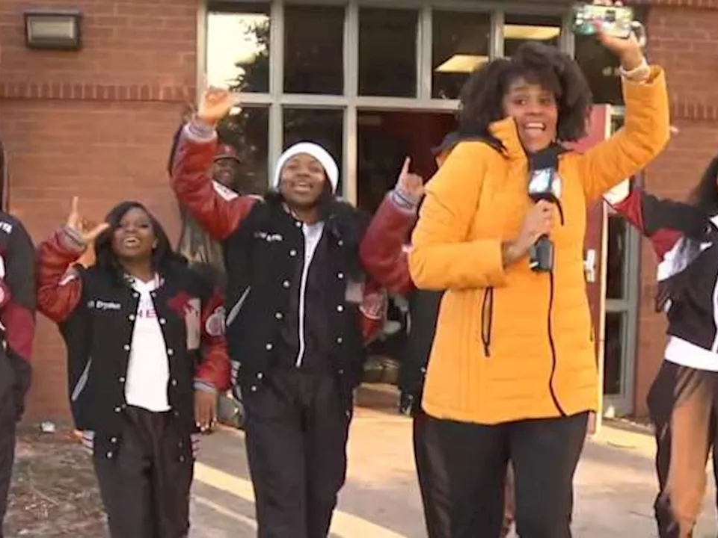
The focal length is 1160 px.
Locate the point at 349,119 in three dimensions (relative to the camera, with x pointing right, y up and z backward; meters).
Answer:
(-0.07, 1.09, -8.51)

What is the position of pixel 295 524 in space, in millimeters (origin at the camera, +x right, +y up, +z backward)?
(-232, -942, -4279)

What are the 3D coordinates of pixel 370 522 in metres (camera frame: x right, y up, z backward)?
(0.06, -1.30, -5.95)

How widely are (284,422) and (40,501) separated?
2.47 m

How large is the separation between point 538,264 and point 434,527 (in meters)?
1.82

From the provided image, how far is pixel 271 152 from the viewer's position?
847cm

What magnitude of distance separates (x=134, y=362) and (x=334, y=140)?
14.5 ft

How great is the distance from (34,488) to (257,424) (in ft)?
8.77

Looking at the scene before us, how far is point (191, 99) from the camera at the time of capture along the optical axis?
8.25 metres

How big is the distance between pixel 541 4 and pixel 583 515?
4.08m

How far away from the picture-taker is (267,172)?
8.51 meters

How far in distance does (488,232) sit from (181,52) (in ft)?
17.7

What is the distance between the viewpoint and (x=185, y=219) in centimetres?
803

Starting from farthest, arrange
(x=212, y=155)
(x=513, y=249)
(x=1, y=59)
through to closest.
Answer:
1. (x=1, y=59)
2. (x=212, y=155)
3. (x=513, y=249)

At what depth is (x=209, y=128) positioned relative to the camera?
408 centimetres

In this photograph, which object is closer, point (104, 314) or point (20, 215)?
point (104, 314)

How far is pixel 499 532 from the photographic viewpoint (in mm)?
3542

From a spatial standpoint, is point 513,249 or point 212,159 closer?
point 513,249

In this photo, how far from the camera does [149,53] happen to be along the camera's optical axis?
8223 mm

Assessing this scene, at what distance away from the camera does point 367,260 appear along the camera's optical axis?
14.1ft

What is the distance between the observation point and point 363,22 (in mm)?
8521

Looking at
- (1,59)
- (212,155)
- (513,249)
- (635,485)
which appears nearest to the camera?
(513,249)
